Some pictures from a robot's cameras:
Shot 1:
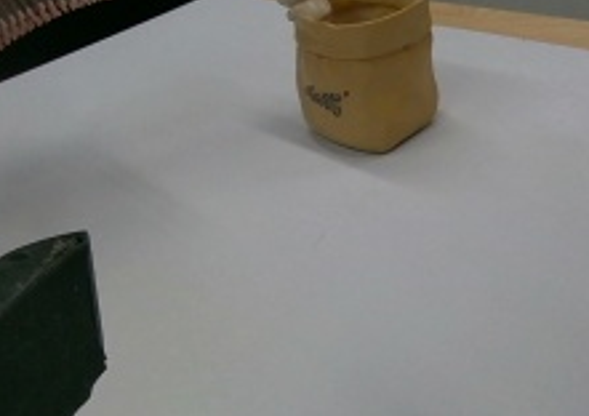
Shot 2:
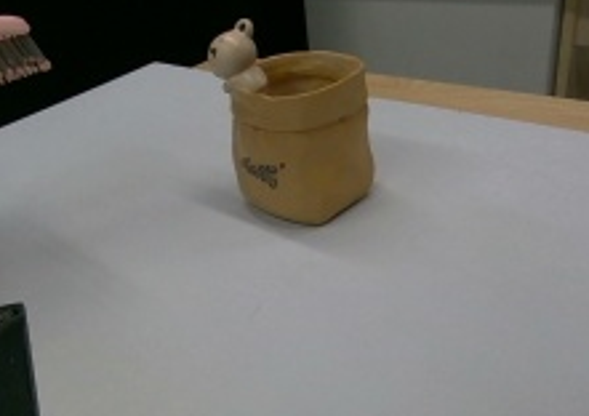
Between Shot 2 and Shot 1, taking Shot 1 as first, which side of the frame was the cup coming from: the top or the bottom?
the top
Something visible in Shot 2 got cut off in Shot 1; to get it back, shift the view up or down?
up
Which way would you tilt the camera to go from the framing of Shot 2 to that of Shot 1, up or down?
down
